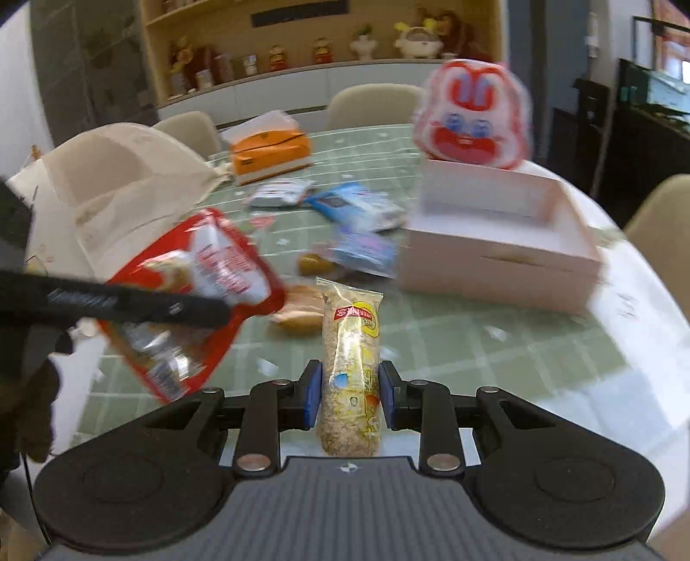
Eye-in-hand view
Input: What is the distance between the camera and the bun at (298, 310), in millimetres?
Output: 276 mm
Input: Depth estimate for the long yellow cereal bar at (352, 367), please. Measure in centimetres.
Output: 12.6 cm
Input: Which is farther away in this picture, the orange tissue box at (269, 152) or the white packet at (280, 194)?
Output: the orange tissue box
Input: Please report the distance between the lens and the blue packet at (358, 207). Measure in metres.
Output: 0.413 m
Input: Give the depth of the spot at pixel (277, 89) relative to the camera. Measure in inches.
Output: 47.1 in
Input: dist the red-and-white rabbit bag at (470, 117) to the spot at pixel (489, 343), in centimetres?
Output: 40.0 cm
